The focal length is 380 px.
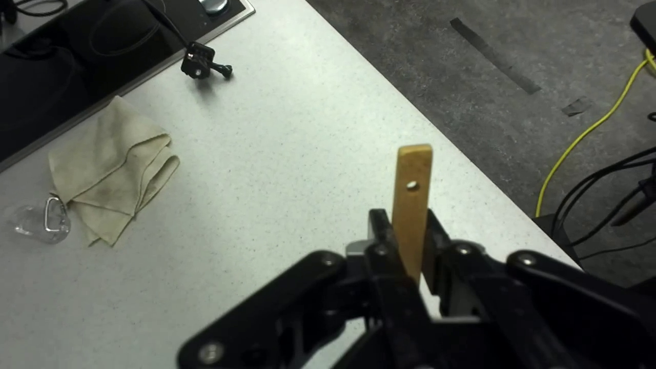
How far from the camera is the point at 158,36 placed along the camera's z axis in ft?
1.976

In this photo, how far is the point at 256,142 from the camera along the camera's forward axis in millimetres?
456

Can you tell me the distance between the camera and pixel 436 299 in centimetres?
13.4

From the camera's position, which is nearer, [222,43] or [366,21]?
[222,43]

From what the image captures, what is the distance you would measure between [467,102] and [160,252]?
1.283m

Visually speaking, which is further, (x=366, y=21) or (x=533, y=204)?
(x=366, y=21)

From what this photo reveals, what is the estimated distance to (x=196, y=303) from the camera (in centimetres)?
38.0

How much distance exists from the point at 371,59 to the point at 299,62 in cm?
120.5

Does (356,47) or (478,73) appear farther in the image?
(356,47)

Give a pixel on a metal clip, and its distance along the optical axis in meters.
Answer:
[54, 219], 0.464 meters

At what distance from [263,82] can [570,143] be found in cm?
116.9

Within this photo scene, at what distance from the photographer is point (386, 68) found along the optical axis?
1578 mm

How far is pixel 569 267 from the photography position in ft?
0.380

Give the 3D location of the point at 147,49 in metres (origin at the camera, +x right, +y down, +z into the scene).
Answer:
(-0.286, -0.213, 0.594)

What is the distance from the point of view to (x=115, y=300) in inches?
15.93

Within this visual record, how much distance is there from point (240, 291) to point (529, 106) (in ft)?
4.356

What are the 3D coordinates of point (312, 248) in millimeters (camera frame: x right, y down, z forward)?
(-16, 64, 377)

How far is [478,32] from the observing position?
155.2 cm
